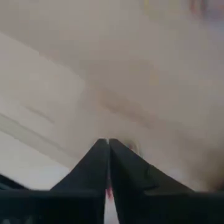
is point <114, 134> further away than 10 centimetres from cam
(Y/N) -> Y.
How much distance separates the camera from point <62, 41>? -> 21.4 centimetres.
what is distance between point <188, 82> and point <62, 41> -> 14.3 centimetres.
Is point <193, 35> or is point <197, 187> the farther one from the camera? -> Point <197, 187>.
